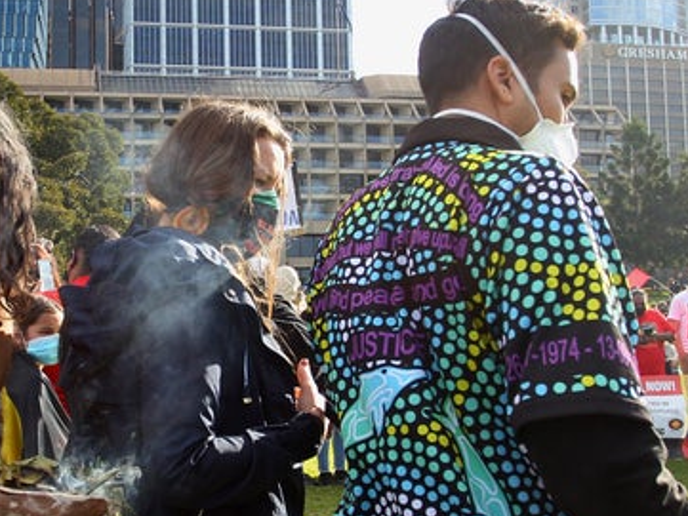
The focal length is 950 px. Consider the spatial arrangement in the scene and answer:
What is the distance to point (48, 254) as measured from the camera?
20.5 feet

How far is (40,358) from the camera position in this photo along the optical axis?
4.01 m

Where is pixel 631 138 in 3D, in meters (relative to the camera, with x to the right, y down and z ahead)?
(23.50, -9.73, 80.32)

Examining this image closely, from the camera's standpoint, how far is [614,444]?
4.45 feet

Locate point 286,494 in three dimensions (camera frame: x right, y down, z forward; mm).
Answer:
(-138, 568, 2246)

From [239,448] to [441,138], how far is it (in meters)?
0.77

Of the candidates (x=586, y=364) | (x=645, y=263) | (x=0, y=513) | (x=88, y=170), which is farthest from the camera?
(x=645, y=263)

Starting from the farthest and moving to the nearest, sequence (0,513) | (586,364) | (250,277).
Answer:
(250,277)
(0,513)
(586,364)

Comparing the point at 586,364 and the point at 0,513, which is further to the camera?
the point at 0,513

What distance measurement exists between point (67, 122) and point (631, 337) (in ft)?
143

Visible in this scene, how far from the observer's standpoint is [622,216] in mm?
76420

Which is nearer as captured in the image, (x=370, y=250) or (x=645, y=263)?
(x=370, y=250)

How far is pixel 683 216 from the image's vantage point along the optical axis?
248 ft

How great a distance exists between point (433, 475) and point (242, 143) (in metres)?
1.15

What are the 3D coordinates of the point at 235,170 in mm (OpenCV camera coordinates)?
(-274, -219, 2394)

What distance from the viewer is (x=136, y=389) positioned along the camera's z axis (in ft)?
6.70

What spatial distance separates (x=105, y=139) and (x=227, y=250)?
47619 mm

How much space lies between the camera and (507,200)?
4.95ft

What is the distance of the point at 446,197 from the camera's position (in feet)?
5.29

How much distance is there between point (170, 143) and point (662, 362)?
10.8 m

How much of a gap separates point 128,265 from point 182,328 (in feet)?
0.70

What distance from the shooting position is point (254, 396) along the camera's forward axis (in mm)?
2158

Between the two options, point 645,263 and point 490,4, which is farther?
point 645,263
